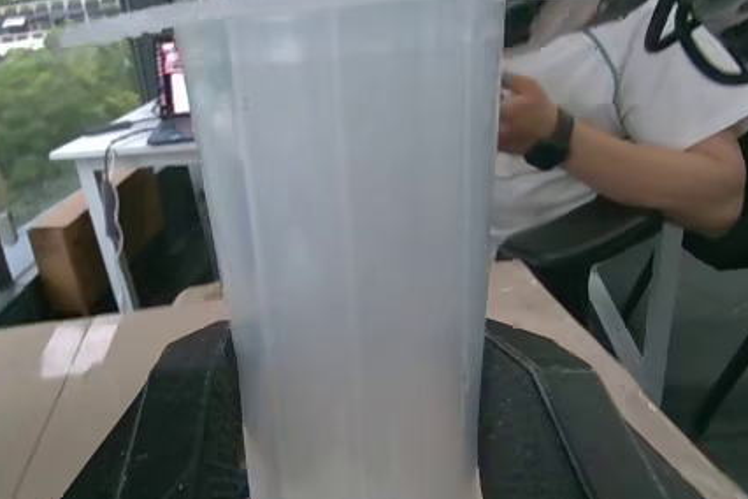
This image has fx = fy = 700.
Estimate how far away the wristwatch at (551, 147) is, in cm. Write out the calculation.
True size ≈ 7.2 cm
Opposite edges: (537, 168), (574, 118)
Size in pixels = √((574 − 537)² + (168 − 118)²) = 62 px
Distance = focal length × true size ÷ size in pixels = 700 × 7.2 ÷ 62 = 81.3 cm
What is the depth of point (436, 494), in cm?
9.1
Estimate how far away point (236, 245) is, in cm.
8.5
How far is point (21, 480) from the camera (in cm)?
42.8
